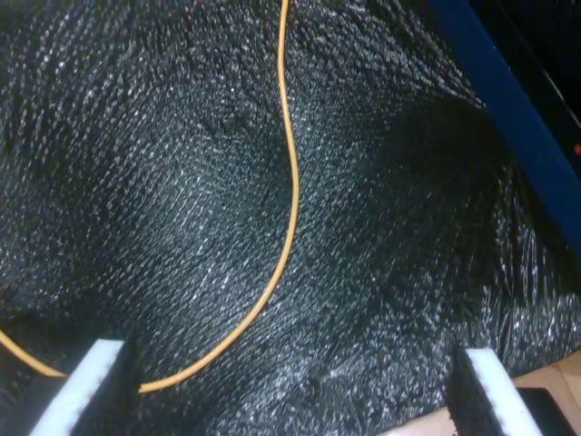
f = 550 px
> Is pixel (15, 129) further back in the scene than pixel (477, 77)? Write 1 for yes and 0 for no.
0
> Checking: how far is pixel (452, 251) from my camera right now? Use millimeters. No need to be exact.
504 mm
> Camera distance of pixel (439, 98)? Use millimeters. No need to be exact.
583 mm
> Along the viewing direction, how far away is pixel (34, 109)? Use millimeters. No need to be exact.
559 mm
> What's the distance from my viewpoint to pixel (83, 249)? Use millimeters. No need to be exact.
504 mm
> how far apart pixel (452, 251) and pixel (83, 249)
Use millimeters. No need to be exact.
334 mm
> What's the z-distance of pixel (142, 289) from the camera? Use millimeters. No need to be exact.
489 mm
